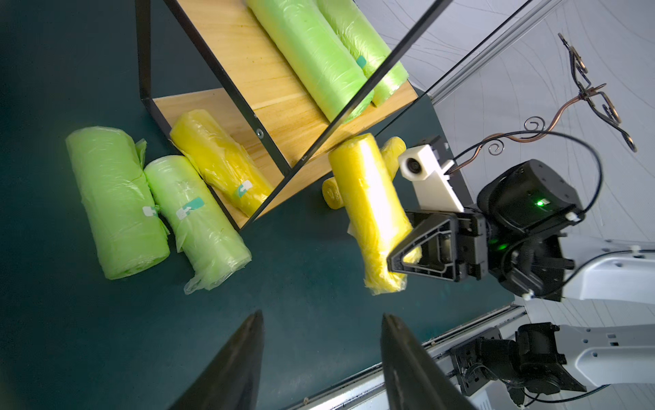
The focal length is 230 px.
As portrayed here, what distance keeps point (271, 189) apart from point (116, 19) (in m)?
0.325

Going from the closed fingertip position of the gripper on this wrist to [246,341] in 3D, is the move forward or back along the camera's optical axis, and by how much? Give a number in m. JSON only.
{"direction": "back", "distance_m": 0.020}

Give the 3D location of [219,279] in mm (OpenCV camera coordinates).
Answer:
(-109, 80, 241)

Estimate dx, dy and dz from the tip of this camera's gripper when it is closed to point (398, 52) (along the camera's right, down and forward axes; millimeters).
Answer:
(32, -108, 2)

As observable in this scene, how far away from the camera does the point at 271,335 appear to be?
0.280 metres

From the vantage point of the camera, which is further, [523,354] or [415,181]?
[523,354]

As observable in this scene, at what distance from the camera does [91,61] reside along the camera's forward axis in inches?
11.24

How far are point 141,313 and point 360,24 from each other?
350mm

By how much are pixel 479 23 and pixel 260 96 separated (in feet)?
2.857

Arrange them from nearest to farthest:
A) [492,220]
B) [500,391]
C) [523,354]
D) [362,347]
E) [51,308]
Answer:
[51,308] < [492,220] < [362,347] < [523,354] < [500,391]

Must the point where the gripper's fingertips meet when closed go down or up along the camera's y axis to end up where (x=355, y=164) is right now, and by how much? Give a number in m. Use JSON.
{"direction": "up", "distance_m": 0.079}

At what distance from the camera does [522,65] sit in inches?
27.99

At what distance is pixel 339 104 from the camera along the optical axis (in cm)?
19.1

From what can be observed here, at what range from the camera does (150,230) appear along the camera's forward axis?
0.216 metres

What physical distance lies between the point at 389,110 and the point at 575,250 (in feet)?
0.805

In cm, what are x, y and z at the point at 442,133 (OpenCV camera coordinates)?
(42.7, -21.9, 82.7)

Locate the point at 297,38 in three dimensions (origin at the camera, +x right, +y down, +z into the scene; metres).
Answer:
(-0.021, -0.123, 0.189)

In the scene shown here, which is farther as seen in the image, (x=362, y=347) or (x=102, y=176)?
(x=362, y=347)

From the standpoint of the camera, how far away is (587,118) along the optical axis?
0.580m

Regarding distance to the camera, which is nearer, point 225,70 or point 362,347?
point 225,70

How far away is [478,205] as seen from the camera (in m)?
0.265

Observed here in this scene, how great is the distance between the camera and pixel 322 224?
15.09 inches

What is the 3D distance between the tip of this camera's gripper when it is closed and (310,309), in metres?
0.243

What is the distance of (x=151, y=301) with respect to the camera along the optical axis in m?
0.233

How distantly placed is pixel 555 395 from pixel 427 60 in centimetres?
85.4

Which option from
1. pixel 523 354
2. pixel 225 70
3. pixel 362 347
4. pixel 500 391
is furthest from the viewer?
pixel 500 391

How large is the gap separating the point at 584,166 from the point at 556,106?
0.174 metres
